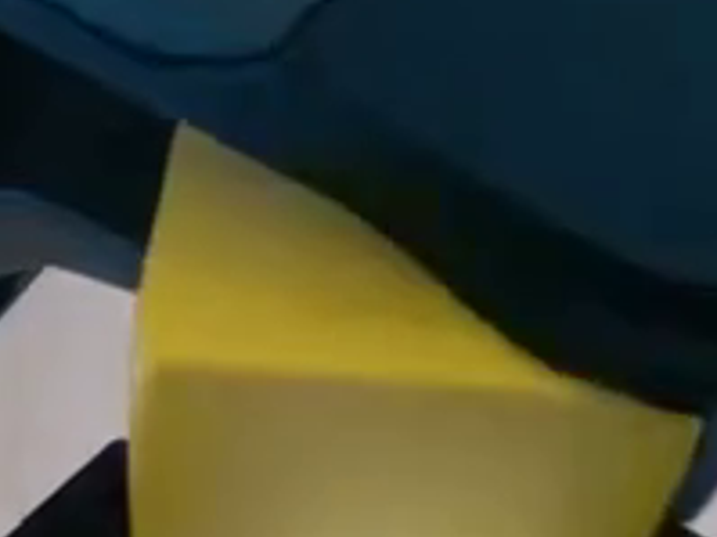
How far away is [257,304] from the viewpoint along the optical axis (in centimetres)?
7.0

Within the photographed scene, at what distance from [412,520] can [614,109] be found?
2.8cm

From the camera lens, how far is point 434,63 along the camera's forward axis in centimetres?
6.3

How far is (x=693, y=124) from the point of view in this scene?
66 millimetres

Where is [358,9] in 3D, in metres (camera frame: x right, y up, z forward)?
(0.000, 0.013, 0.062)

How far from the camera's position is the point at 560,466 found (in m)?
0.072

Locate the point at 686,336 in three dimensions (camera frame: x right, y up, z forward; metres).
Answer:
(0.018, -0.004, 0.068)

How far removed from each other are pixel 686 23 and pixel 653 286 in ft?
0.047

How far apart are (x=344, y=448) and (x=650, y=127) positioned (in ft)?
0.082

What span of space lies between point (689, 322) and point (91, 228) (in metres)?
0.056

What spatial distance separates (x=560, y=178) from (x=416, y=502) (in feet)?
0.074

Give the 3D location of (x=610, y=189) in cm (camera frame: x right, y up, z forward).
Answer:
(1.3, 0.4, 6.4)

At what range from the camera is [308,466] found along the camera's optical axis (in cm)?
7.3

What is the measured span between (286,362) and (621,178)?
0.021 meters

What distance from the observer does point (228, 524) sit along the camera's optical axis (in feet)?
0.255

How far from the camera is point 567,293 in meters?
0.067

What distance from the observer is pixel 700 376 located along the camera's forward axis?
70mm

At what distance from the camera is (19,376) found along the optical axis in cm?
40.5
